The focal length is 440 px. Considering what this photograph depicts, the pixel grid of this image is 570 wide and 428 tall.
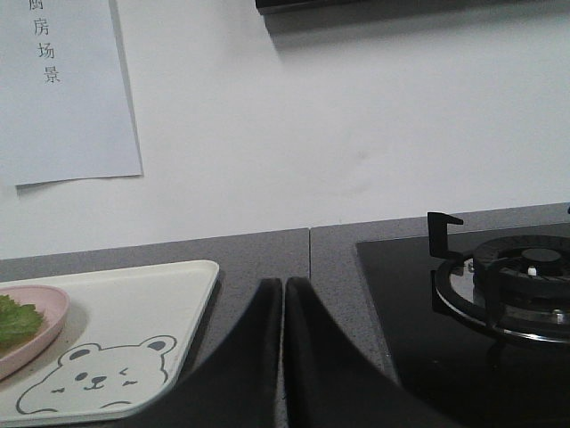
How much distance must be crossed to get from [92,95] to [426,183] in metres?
0.528

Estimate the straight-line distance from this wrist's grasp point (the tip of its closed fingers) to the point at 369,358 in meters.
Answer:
0.246

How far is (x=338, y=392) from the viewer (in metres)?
0.067

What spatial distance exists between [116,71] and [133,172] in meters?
0.152

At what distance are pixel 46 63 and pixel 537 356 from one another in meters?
0.694

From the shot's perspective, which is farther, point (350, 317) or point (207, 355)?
point (350, 317)

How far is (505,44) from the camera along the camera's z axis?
2.110 feet

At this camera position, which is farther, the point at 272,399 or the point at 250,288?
the point at 250,288

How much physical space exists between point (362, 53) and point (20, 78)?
0.503m

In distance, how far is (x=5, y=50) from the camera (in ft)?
2.095

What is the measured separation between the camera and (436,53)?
2.125 ft

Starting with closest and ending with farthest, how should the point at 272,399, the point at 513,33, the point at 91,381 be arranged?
1. the point at 272,399
2. the point at 91,381
3. the point at 513,33

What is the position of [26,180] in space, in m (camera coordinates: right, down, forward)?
(-0.407, -0.030, 0.696)

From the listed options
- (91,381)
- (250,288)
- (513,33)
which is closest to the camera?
(91,381)

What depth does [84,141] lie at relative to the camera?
67.8cm

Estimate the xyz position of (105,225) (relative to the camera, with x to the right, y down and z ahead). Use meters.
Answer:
(-0.296, 0.042, 0.726)

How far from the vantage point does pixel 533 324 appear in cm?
33.9

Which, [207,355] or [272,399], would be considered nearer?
[272,399]

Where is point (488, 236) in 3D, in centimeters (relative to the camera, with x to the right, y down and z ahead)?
(26.2, 4.8, 57.3)

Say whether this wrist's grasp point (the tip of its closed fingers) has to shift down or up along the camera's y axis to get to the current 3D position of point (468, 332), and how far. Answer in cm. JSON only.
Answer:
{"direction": "down", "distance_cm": 7.6}

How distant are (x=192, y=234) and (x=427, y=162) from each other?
15.55 inches

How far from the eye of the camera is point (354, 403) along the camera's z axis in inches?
2.50

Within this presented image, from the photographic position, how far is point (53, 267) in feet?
2.182

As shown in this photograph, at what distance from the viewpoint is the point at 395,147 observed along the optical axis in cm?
68.7

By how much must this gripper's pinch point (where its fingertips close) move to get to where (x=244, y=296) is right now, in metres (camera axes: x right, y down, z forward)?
(-0.043, 0.072, 0.344)

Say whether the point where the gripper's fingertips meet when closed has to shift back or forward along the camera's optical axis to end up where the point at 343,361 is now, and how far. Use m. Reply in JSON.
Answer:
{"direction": "back", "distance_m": 0.044}

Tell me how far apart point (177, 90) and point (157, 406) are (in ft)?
2.131
